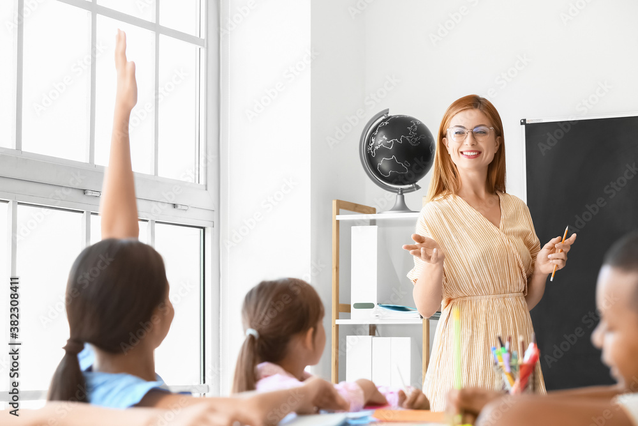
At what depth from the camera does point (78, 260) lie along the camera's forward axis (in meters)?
0.90

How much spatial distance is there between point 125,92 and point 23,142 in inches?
49.1

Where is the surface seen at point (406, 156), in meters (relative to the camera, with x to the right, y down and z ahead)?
(0.36, -0.23, 2.80)

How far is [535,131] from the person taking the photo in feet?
9.96

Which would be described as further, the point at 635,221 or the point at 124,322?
the point at 635,221

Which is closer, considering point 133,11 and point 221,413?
point 221,413

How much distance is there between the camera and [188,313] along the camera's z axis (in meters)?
2.91

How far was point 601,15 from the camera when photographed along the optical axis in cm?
303

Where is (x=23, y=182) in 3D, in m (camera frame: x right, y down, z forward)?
(-0.95, -0.10, 2.18)

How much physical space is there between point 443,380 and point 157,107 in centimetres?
167

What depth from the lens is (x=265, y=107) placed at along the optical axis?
3.02 m

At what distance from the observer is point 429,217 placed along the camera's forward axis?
183cm

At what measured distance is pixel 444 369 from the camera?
175 cm

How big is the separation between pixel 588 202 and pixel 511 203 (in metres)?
1.20

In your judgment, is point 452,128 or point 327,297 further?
point 327,297

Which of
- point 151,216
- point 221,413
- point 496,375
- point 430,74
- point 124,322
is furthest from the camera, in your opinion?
point 430,74

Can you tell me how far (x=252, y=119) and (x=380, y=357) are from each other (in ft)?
3.86

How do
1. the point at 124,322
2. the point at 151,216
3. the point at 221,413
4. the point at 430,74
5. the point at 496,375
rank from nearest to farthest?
the point at 221,413
the point at 124,322
the point at 496,375
the point at 151,216
the point at 430,74

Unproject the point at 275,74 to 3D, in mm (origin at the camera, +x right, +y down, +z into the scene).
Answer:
(-191, -613, 3010)

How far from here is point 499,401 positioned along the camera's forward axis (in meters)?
0.57

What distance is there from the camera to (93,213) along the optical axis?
2.46m

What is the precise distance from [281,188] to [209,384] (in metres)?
0.90

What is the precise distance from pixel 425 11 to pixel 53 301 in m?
2.19
